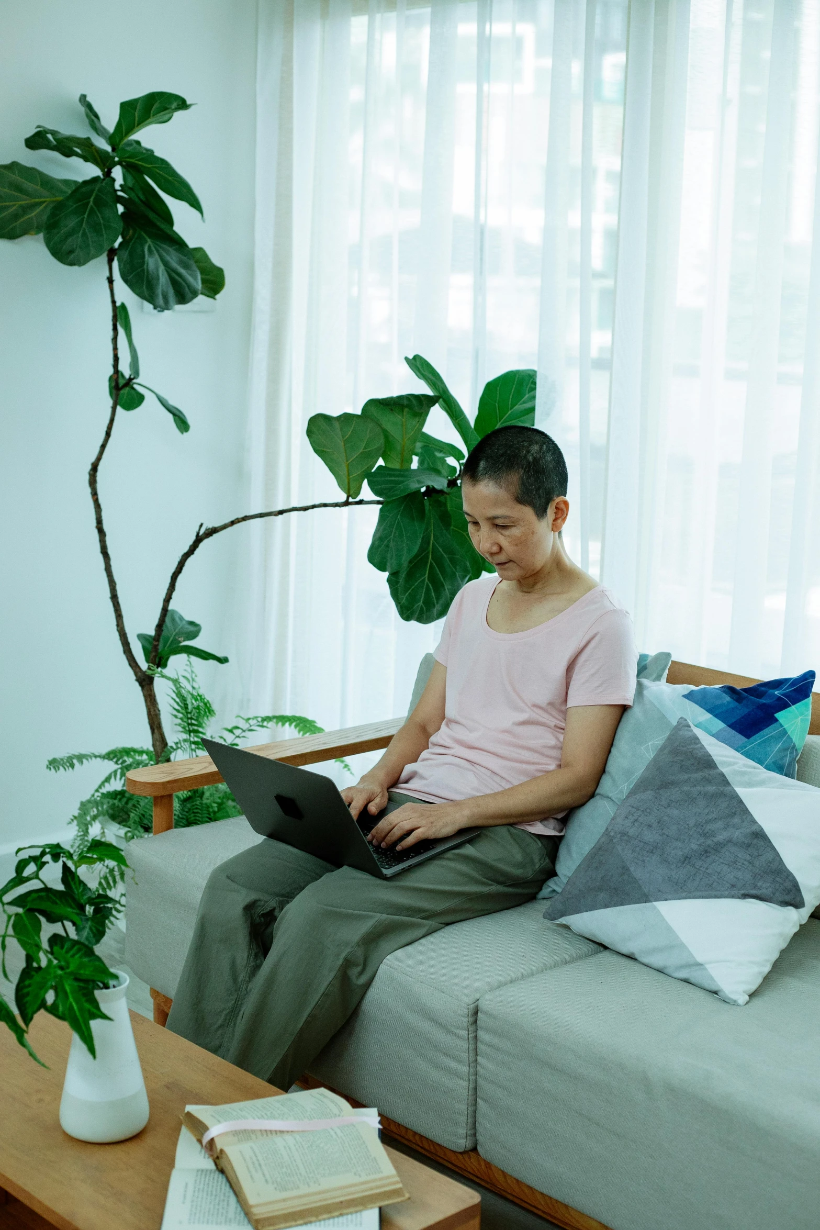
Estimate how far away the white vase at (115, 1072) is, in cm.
121.6
